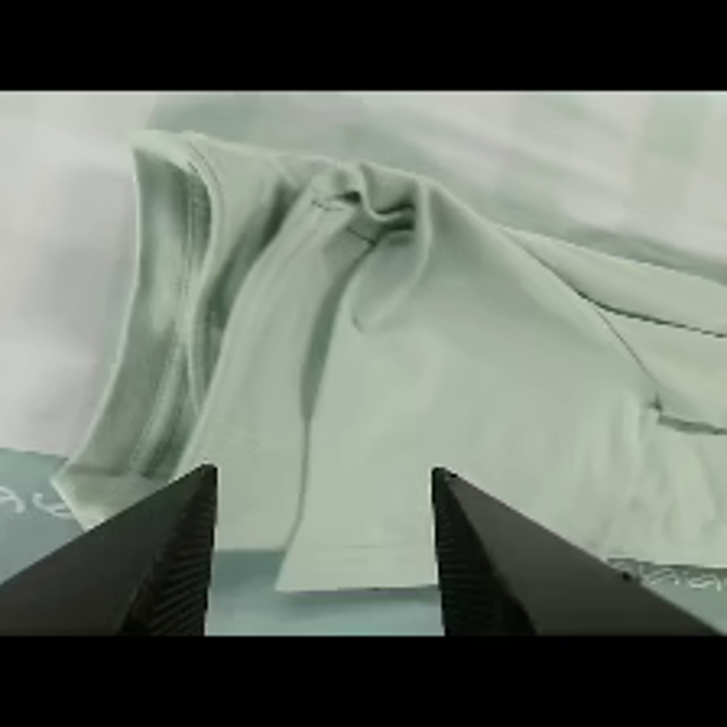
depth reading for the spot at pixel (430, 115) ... 34 cm
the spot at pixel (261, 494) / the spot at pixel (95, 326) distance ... 9 cm
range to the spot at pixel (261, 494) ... 32 cm
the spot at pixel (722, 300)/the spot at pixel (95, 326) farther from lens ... The spot at pixel (722, 300)
